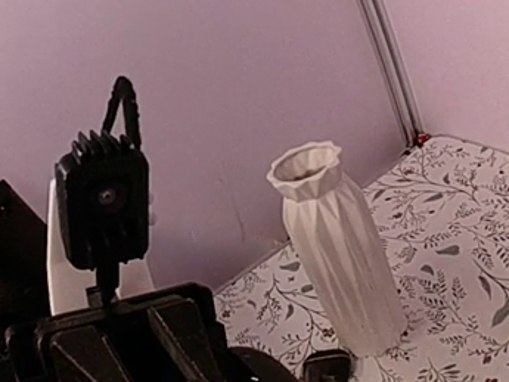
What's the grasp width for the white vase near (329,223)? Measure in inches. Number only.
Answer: 3.0
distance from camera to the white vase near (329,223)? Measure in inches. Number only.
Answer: 17.0
